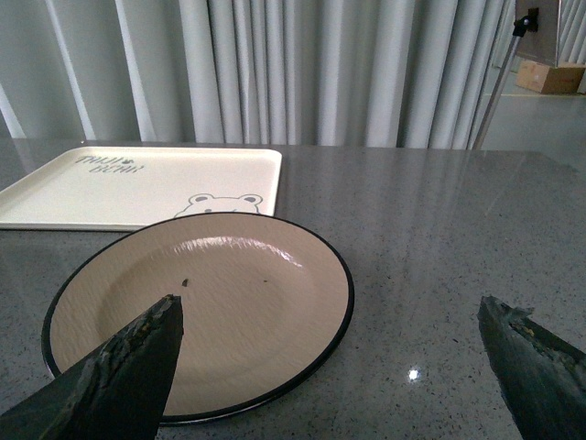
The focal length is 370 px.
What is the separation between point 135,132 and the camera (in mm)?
750

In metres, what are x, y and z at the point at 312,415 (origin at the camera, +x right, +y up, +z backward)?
(0.013, -0.125, -0.238)

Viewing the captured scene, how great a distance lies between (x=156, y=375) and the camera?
0.275 ft

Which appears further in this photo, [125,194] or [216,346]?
[125,194]

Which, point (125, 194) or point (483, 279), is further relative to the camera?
point (125, 194)

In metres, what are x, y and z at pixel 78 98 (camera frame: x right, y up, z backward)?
(-0.407, 0.239, -0.684)

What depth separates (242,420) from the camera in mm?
235

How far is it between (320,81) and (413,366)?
0.552 meters

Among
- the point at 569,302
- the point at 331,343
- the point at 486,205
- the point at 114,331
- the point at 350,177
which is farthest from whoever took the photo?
the point at 350,177

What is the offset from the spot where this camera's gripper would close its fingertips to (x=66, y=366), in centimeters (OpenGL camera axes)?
(-14.2, -6.1, -11.3)

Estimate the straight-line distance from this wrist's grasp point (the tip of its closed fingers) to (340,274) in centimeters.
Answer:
19.2

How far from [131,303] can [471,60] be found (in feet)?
2.145

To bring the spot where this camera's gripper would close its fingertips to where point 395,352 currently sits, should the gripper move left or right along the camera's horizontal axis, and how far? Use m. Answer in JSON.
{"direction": "right", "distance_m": 0.072}

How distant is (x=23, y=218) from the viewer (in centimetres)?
45.4

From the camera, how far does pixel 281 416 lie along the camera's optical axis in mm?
237

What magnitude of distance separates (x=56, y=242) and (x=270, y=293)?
0.273m

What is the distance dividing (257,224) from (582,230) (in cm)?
40.2

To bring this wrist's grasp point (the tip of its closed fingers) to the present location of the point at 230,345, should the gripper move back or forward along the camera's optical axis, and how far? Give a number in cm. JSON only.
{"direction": "forward", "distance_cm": 16.5}

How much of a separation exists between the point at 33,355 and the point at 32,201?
0.995 ft

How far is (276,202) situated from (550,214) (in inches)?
14.46

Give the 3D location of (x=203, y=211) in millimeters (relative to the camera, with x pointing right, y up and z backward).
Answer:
(-117, 17, -476)

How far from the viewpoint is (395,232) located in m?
0.438

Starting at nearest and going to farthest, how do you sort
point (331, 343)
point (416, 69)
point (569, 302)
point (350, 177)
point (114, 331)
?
point (331, 343) → point (114, 331) → point (569, 302) → point (350, 177) → point (416, 69)

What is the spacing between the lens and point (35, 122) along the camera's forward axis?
2.386ft

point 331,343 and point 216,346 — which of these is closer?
point 331,343

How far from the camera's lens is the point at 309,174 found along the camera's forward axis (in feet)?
1.935

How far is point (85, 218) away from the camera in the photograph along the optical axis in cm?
45.6
